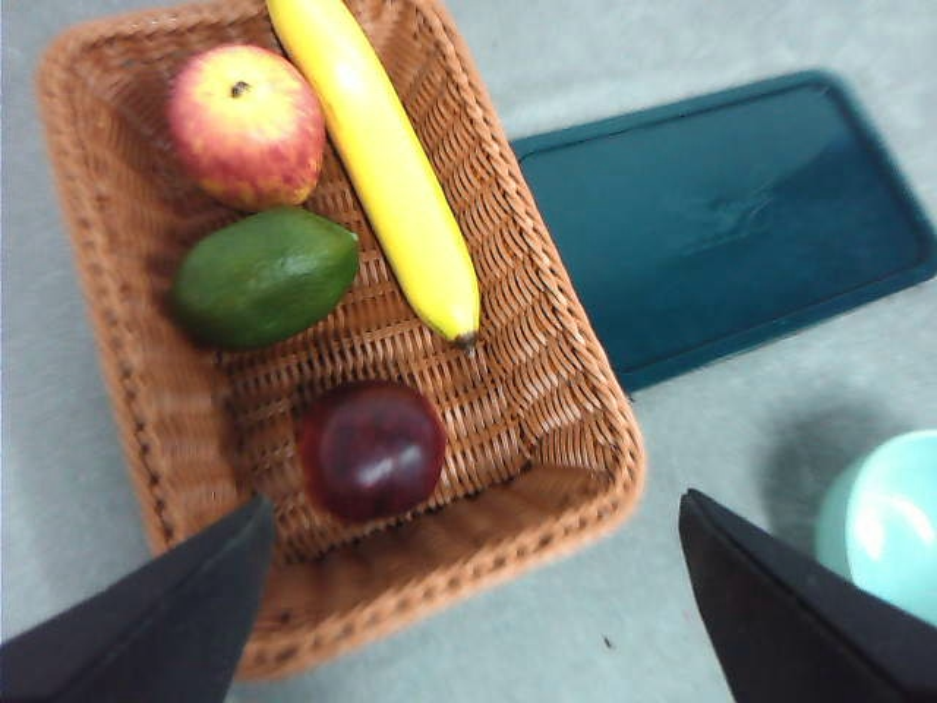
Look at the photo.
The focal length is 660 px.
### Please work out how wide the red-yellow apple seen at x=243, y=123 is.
Approximately 6.5 centimeters.

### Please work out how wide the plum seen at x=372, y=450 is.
Approximately 5.9 centimeters.

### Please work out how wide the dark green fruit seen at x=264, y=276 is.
Approximately 5.5 centimeters.

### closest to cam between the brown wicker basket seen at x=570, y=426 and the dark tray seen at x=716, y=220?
The closer one is the brown wicker basket.

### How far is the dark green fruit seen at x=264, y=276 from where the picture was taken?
The depth is 28.2 centimeters.

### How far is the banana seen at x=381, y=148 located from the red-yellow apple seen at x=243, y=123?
Approximately 6.3 centimeters.

